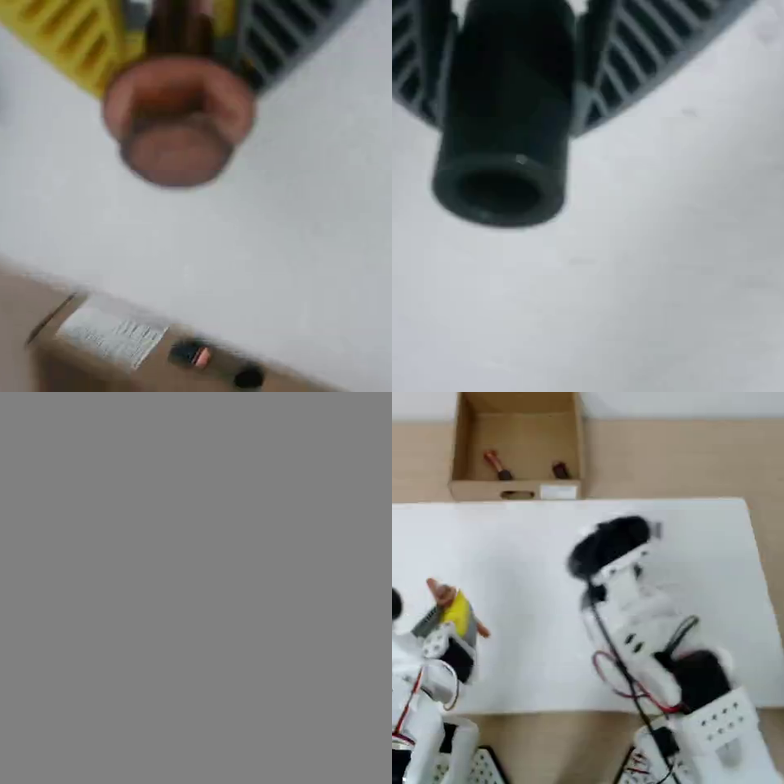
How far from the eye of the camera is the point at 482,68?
0.079 m

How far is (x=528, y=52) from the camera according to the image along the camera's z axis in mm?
80

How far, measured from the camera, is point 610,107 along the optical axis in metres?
0.082

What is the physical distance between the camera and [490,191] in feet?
0.280

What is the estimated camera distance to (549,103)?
0.079 m

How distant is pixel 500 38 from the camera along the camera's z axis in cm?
8.1

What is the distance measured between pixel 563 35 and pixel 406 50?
0.034 meters

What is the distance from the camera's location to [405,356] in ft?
0.864

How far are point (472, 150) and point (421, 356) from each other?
0.242 m

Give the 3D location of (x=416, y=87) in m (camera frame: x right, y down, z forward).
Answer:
(-0.037, -0.024, 0.082)

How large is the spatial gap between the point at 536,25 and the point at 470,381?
0.242 metres

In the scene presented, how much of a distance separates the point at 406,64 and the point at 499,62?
0.019 m

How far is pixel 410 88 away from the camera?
8.1cm

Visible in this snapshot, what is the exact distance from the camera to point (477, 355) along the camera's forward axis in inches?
10.06

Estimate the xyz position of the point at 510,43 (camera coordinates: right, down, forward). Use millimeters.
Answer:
(-17, -33, 80)

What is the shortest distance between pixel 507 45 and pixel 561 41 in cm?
1.3

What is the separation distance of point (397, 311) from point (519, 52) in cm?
25.7

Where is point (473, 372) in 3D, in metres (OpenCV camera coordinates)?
(-0.077, 0.118, 0.253)
